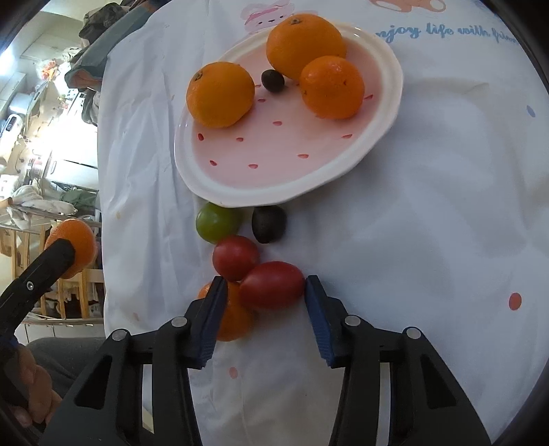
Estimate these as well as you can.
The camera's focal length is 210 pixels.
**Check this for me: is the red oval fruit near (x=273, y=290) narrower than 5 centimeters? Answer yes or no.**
yes

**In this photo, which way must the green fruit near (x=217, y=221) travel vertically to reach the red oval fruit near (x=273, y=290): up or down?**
down

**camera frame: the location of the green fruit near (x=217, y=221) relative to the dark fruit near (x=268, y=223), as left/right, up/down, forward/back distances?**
3.5 centimeters to the left / 0.2 centimeters up / 1.5 centimeters forward

